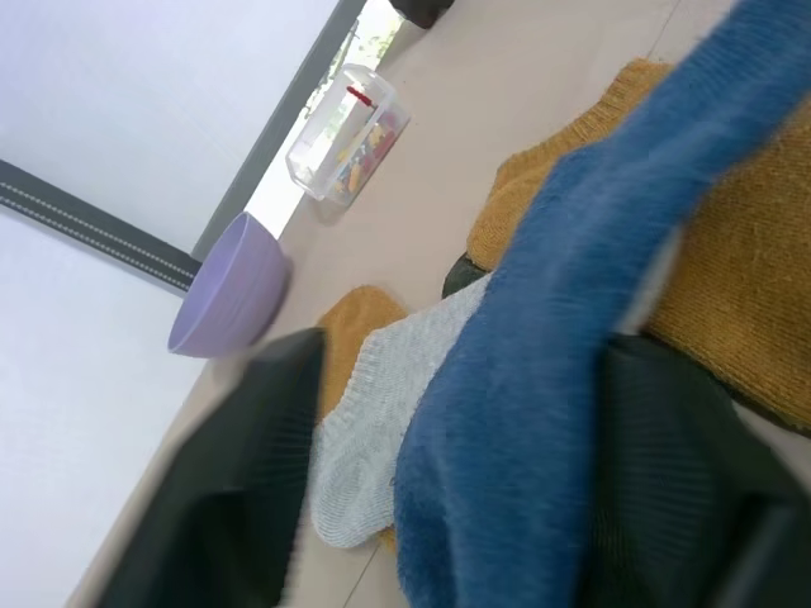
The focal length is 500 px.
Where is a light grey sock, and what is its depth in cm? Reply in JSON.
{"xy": [352, 469], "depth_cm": 18.2}
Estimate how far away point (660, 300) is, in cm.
10.2
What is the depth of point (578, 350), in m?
0.09
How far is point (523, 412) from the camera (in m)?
0.09
